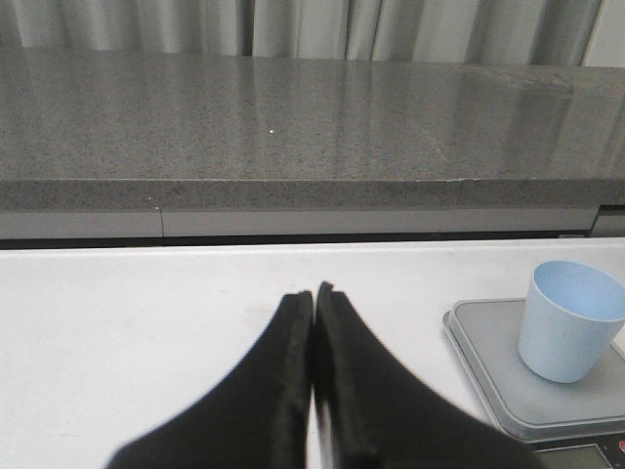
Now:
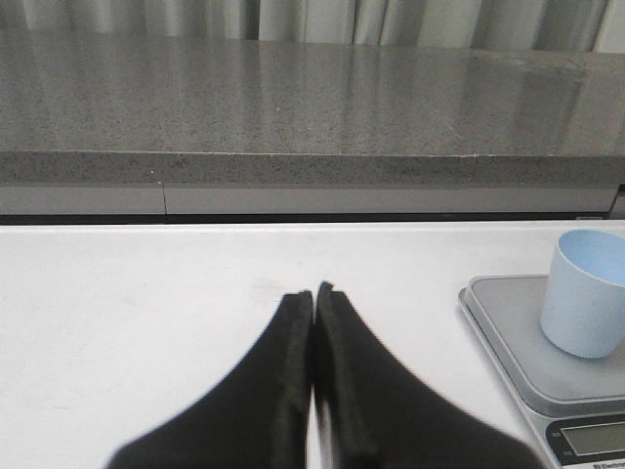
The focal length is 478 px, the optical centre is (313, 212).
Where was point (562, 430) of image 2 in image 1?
[535, 453]
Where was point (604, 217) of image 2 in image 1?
[586, 235]
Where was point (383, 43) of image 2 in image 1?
[375, 59]
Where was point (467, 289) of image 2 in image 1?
[450, 313]
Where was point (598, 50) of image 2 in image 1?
[585, 63]
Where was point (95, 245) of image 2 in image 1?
[94, 269]
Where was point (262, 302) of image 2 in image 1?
[255, 326]
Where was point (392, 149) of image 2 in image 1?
[380, 174]
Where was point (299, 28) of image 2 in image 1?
[293, 44]
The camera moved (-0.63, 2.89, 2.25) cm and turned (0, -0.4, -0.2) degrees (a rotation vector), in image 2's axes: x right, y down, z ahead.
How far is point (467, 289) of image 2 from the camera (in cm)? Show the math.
Same point in image 1: (450, 313)
Lens distortion: small
Without the rotation = (450, 313) rotated by (0, 0.4, 0.2) degrees = (453, 314)
Shift in y = 314 − 289 = 25 px
Pixels from centre = 314 − 212 = 102 px
Depth = (focal length × move down − pixels from centre × move ahead) ÷ shift = (478 × 2.89 − 102 × 2.25) ÷ 25 = (1381.42 − 229.5) ÷ 25 = 1151.92 ÷ 25 = 46.1 cm
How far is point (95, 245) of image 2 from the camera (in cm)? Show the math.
Same point in image 1: (94, 269)
Lens distortion: small
Without the rotation = (94, 269) rotated by (0, 0.4, 0.2) degrees = (98, 268)
Shift in y = 268 − 245 = 23 px
Pixels from centre = 268 − 212 = 56 px
Depth = (focal length × move down − pixels from centre × move ahead) ÷ shift = (478 × 2.89 − 56 × 2.25) ÷ 23 = (1381.42 − 126) ÷ 23 = 1255.42 ÷ 23 = 54.6 cm
